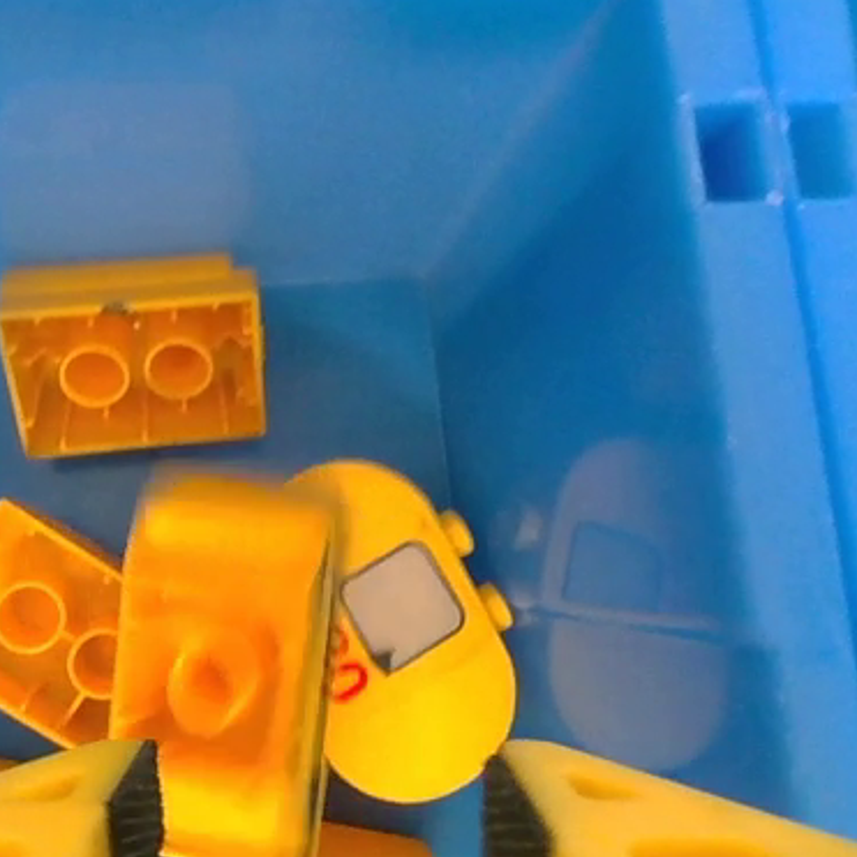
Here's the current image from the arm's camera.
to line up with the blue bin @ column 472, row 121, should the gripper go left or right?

right

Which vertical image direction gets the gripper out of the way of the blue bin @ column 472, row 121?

down

